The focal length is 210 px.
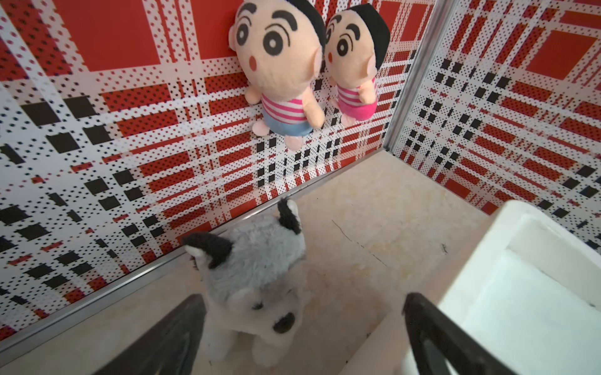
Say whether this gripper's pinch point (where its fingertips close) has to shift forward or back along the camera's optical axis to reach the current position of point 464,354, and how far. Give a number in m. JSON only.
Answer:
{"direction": "back", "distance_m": 0.034}

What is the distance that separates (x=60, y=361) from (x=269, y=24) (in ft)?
1.578

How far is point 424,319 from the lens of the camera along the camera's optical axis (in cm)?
7.9

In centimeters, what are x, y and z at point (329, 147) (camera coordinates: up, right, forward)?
(10.2, 7.6, 59.0)

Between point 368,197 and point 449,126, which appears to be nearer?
point 368,197

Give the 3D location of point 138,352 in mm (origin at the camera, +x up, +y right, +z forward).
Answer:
(-46, -49, 62)

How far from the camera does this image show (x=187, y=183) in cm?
37.6

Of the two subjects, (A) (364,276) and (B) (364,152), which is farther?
(B) (364,152)

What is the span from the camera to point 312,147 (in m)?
0.549

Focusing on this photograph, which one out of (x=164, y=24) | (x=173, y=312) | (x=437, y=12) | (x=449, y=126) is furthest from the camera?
(x=449, y=126)

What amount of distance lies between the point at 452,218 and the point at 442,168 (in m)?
0.192

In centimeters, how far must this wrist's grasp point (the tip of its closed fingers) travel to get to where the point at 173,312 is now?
5.2

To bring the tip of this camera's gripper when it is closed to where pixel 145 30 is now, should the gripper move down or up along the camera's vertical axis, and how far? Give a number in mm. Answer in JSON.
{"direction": "up", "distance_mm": 207}

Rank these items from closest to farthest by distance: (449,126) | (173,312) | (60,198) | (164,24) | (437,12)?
1. (173,312)
2. (164,24)
3. (60,198)
4. (437,12)
5. (449,126)

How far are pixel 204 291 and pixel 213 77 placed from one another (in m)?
0.324

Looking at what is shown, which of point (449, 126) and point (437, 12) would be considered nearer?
point (437, 12)

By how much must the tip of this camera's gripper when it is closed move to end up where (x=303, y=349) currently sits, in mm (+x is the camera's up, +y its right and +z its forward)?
(-175, 2, 212)

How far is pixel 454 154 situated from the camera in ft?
2.017

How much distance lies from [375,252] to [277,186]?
0.272 meters

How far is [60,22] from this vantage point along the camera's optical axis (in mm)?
188

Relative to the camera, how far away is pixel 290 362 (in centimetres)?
29.6

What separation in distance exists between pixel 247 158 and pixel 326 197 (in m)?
0.211

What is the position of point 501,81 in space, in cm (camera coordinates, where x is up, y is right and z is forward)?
(22.7, 46.2, 48.7)

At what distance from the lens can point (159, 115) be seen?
284 mm

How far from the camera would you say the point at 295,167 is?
1.824 feet

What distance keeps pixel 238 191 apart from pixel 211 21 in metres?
0.294

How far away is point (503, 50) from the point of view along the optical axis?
0.466 metres
